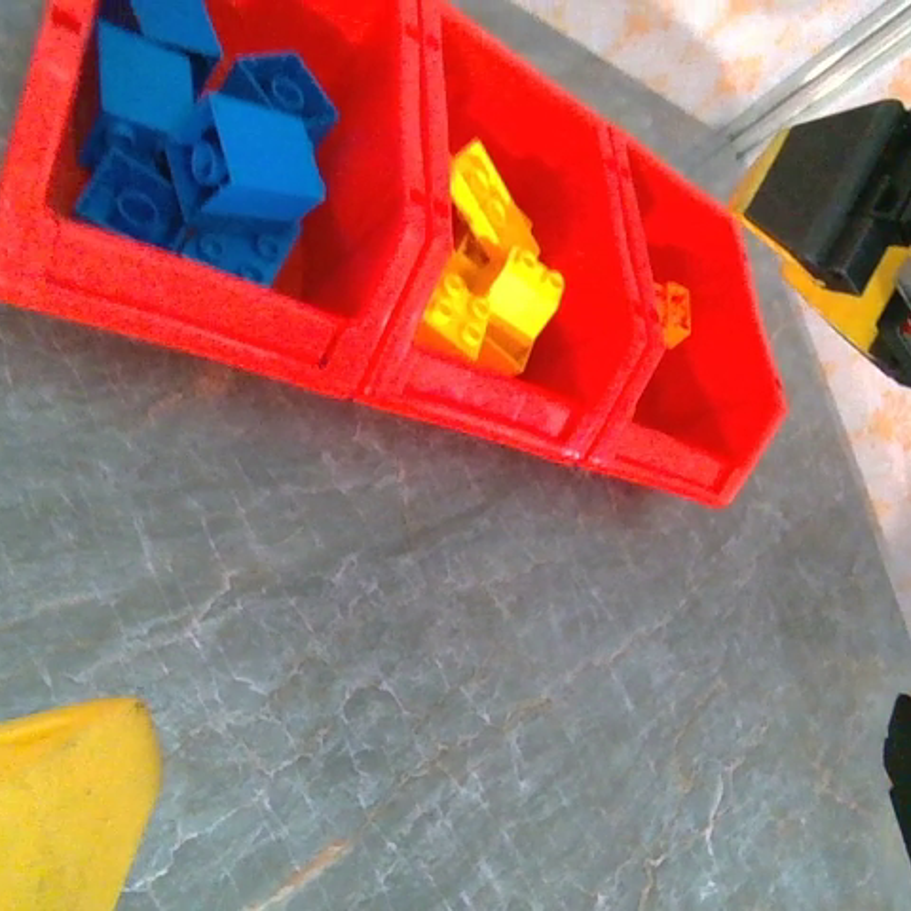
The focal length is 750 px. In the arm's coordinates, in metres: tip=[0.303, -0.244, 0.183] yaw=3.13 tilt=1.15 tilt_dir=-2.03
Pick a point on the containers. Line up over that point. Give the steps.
Containers: at (386, 363)
Going straight down, the gripper lands at: (97, 810)
Error right in the image ≈ 0.049 m
Error up in the image ≈ 0.149 m
Image right, in the arm's axes = (cos(yaw), sin(yaw)) = (cos(3.13), sin(3.13)) = (-1.000, 0.012)
Image up, in the arm's axes = (-sin(yaw), cos(yaw)) = (-0.012, -1.000)
Move = error right * image right + error up * image up = 0.049 * (-1.000, 0.012) + 0.149 * (-0.012, -1.000) = (-0.051, -0.148) m
Goal = tip + move = (0.303, -0.244) + (-0.051, -0.148) = (0.252, -0.392) m
Length of the move = sqrt((-0.051)^2 + (-0.148)^2) = 0.157 m
Lined up before the move (within 0.02 m)? 0.157 >= 0.02, so no
